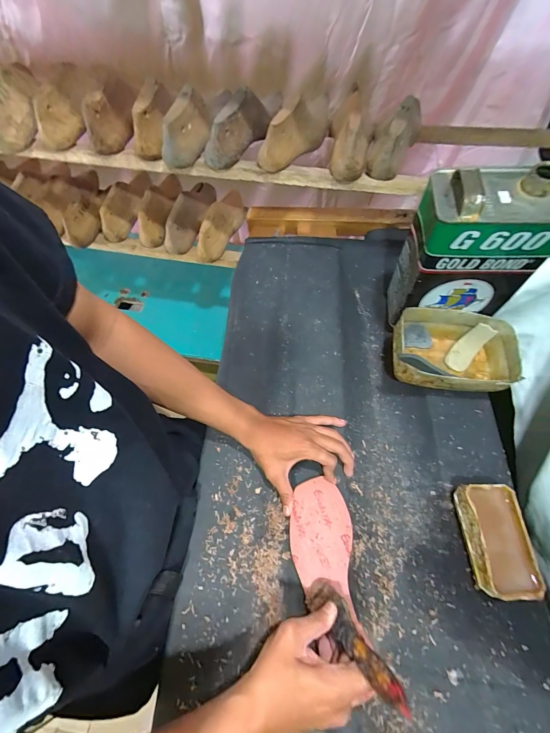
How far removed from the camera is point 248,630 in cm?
38.5

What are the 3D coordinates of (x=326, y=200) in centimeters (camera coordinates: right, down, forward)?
(14.6, -47.2, 88.5)

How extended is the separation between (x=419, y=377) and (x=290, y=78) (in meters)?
0.789

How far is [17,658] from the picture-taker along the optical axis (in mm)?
196

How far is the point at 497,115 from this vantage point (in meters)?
0.780

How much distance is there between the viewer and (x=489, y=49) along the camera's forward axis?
0.724 meters

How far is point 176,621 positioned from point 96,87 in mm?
786

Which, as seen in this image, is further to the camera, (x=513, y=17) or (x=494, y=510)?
(x=513, y=17)

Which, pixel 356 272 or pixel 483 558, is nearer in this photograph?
pixel 483 558

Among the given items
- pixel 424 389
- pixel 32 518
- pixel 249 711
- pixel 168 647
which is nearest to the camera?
pixel 32 518

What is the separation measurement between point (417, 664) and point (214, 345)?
2.485 ft

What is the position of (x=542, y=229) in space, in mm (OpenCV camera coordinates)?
(311, -159, 363)

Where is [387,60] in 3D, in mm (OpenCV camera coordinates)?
(247, -674, 685)

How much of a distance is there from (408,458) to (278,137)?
0.550 metres

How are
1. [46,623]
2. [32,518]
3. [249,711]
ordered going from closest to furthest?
[32,518] < [46,623] < [249,711]

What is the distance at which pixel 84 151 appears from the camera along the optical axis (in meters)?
0.540

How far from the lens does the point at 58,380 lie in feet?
0.724

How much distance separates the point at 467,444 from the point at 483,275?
0.252 m

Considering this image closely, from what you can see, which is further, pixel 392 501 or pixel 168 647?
pixel 392 501

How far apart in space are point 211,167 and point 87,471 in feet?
1.655

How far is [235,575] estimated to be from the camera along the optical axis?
409mm

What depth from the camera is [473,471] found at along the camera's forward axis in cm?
46.1

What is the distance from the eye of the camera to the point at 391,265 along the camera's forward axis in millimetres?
670
